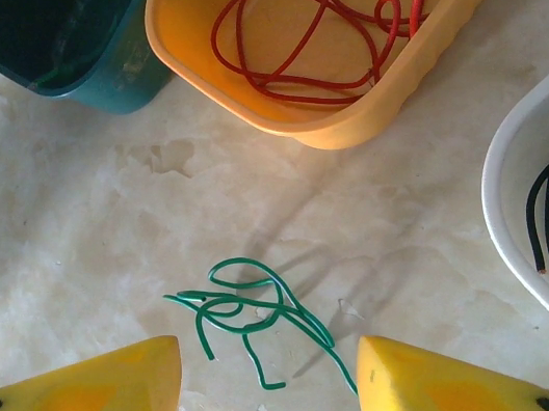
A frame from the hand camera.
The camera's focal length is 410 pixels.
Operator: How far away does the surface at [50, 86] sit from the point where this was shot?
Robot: Roughly 267 millimeters
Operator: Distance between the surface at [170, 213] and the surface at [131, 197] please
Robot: Roughly 39 millimeters
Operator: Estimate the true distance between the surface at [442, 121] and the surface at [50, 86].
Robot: Roughly 247 millimeters
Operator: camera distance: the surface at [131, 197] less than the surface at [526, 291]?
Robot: No
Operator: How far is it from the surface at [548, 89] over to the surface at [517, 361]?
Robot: Roughly 123 millimeters
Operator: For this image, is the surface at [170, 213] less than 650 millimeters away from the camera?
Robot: Yes
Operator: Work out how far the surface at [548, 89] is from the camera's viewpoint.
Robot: Roughly 146 millimeters
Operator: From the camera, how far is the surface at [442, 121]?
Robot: Roughly 222 millimeters
